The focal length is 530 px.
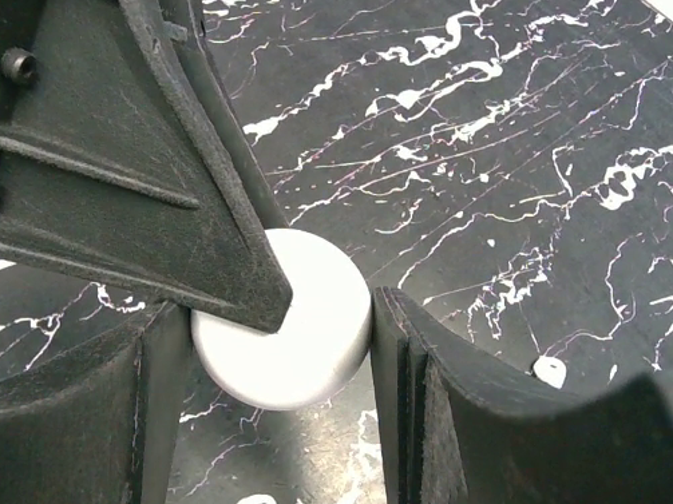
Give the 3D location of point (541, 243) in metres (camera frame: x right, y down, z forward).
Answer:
(0.132, -0.005, 0.345)

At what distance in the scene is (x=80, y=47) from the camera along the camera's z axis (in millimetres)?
107

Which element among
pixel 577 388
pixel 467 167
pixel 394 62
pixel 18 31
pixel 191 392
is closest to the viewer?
pixel 18 31

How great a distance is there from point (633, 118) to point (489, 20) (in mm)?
135

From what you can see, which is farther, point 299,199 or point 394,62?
point 394,62

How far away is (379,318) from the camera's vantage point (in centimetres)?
13.9

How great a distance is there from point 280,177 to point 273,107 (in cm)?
5.6

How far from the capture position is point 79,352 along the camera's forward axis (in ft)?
0.30

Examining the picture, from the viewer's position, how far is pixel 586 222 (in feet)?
1.17

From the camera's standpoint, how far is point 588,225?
35.7cm

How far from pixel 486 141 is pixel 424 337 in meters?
0.30

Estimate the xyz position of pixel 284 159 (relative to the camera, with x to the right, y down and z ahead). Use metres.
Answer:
(-0.034, -0.061, 0.344)

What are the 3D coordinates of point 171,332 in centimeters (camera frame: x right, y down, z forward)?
(-3.8, 1.9, 12.1)

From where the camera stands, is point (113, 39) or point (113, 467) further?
point (113, 39)

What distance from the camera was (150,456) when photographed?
0.343ft

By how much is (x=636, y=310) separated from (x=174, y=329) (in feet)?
1.01

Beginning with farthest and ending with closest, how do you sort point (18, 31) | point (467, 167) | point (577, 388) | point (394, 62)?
point (394, 62) → point (467, 167) → point (577, 388) → point (18, 31)

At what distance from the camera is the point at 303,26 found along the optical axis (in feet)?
1.30

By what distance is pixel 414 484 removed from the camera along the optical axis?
0.336ft

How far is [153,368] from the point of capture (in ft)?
0.34

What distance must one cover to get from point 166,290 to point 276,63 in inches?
11.55

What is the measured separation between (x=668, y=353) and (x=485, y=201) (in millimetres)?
142

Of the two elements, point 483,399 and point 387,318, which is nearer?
point 483,399
